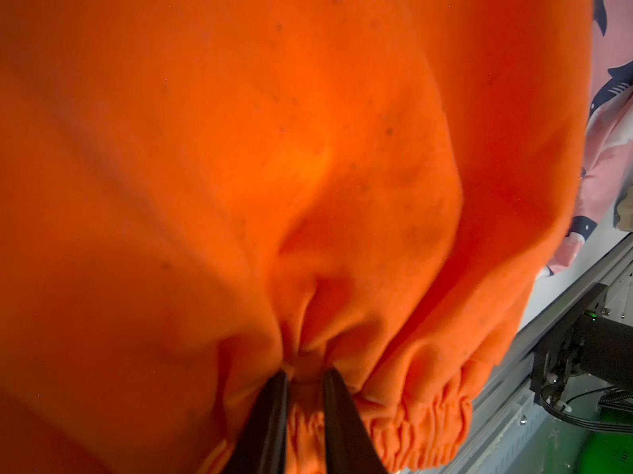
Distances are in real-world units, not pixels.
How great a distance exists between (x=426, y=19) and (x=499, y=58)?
2.4 centimetres

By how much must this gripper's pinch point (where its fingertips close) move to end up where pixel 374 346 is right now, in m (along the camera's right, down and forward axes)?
(0.024, -0.012, 0.001)

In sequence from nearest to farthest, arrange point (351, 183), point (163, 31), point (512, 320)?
point (163, 31), point (351, 183), point (512, 320)

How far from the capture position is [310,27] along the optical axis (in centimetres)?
5.9

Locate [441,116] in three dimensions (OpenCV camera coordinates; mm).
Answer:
(35, -32, 76)

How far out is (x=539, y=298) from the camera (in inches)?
10.41

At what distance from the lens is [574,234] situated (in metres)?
0.24

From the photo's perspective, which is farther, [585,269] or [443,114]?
[585,269]

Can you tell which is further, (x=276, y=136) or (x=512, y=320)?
(x=512, y=320)

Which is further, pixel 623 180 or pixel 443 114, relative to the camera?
pixel 623 180

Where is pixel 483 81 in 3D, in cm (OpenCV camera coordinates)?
(4.9, -4.3, 7.9)

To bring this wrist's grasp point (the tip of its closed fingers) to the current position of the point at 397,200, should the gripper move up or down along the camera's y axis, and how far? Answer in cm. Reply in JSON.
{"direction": "up", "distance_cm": 5.9}

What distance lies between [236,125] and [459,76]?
0.07 meters

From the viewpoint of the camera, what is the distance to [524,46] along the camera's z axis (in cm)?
7.6

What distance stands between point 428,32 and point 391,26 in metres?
0.01

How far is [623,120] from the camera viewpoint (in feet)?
0.76

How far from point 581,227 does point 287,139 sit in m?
0.29

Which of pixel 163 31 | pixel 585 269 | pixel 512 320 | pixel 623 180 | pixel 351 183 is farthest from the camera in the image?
pixel 585 269

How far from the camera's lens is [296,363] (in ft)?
0.31

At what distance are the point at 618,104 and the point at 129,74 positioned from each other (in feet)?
1.19

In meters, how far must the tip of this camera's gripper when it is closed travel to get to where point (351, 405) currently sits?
0.02

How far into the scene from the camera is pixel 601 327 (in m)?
0.31

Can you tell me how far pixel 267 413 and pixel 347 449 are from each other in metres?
0.02

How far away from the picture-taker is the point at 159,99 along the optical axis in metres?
0.06

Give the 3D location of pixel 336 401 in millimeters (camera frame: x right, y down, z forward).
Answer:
(6, 45, 79)

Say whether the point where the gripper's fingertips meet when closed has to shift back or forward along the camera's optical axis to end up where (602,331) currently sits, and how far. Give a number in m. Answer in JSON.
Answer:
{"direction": "forward", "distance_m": 0.210}

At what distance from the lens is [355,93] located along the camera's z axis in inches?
2.68
